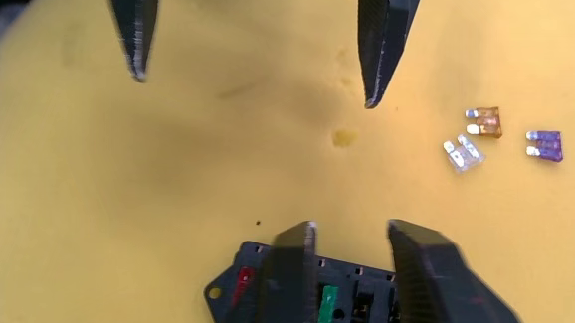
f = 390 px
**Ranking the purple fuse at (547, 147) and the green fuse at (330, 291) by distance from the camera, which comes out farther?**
The purple fuse.

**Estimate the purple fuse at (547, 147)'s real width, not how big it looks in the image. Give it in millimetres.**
18 mm.

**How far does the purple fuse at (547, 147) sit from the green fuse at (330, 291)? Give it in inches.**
6.2 in.

